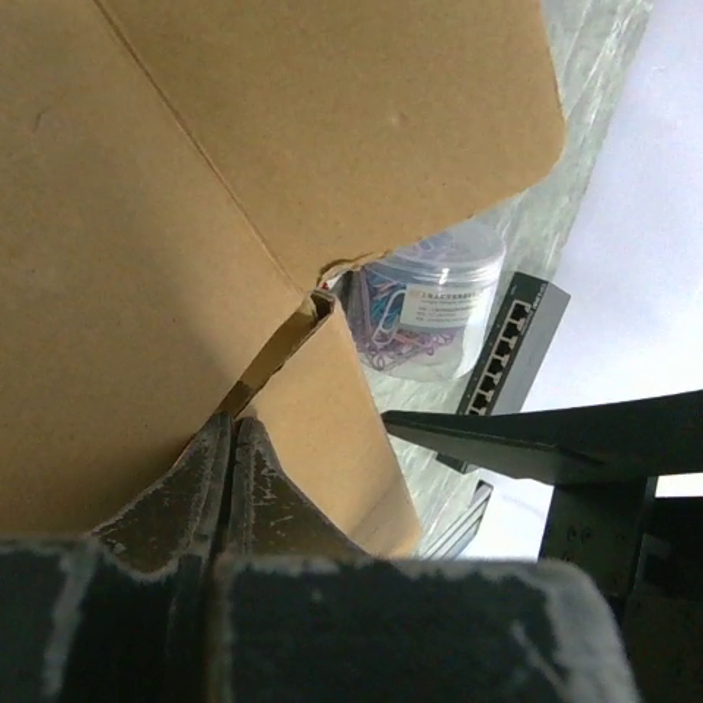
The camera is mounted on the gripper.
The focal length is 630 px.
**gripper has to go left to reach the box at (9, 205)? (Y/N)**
Y

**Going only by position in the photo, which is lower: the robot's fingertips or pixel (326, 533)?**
pixel (326, 533)

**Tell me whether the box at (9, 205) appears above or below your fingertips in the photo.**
above

